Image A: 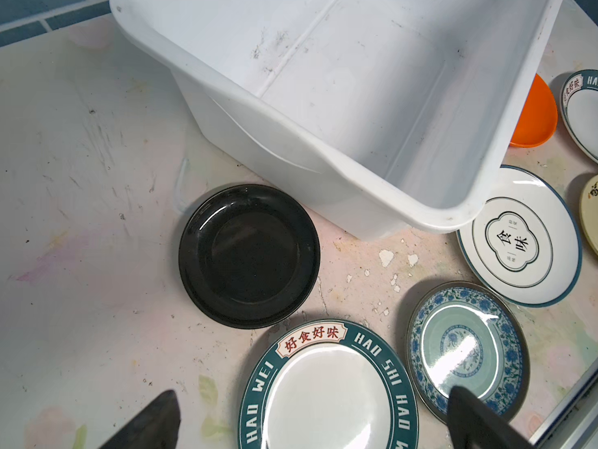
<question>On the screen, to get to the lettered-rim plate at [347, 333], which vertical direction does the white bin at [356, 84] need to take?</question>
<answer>down</answer>
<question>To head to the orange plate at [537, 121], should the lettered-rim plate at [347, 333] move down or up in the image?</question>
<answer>up</answer>
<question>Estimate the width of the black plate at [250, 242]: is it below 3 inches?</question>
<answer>Nope</answer>
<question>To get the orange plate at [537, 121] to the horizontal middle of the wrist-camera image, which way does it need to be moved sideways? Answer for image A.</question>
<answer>left</answer>
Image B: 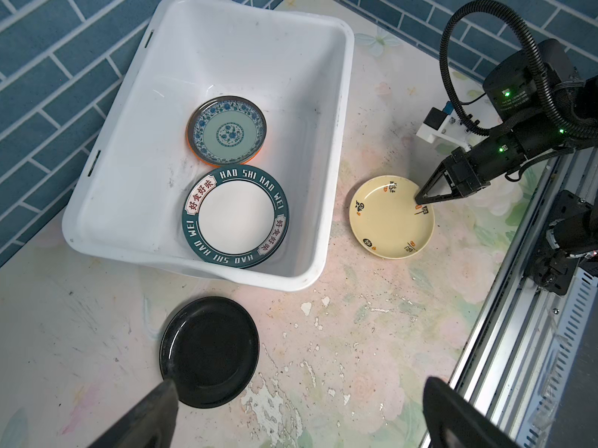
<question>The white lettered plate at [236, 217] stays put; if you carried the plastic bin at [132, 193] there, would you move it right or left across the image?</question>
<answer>right</answer>
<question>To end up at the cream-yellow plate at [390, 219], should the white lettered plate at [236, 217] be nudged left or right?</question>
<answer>right</answer>
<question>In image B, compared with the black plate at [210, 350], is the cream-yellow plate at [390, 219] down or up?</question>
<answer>up</answer>
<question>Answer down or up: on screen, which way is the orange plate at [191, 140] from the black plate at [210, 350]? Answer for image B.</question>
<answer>up</answer>
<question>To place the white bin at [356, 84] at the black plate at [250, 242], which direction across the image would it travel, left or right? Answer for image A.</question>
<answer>left</answer>
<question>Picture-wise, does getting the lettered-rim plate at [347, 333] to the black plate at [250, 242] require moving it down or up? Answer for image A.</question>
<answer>up</answer>
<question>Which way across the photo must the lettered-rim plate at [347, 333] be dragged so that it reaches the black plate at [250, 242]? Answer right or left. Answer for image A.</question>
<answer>left</answer>
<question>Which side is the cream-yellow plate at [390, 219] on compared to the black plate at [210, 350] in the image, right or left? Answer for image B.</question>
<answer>right</answer>
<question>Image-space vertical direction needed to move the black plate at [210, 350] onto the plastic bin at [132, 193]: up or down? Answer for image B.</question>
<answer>up</answer>
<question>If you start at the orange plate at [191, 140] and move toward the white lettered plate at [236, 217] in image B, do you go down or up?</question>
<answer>down</answer>
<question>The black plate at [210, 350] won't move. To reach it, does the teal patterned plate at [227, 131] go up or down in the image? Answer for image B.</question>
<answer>down</answer>
